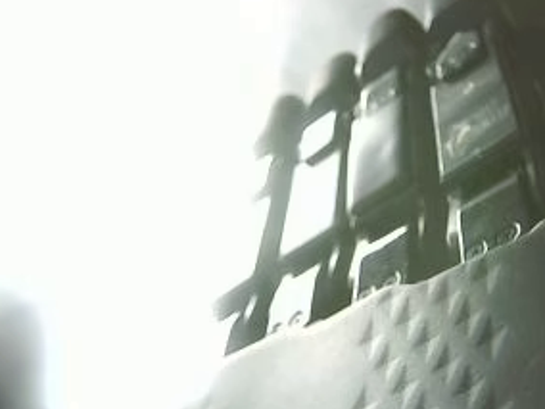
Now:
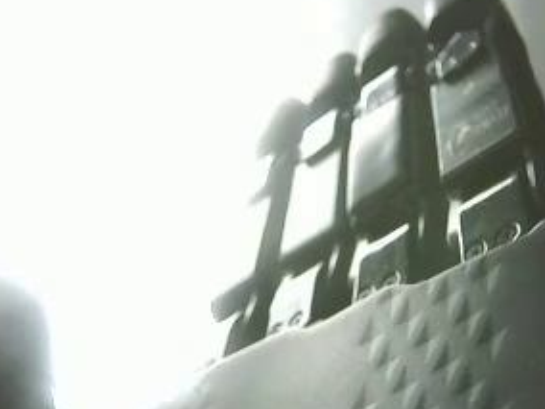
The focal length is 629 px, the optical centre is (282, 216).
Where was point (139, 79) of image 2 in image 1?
[77, 101]
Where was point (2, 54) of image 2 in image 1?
out of view
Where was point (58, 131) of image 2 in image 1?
[2, 155]
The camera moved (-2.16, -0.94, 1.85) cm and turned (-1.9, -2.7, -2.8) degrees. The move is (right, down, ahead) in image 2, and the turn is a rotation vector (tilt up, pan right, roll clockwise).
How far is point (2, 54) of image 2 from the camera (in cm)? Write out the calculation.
Match in image 1: out of view, so can't triangulate
Estimated depth ≈ 47.0 cm
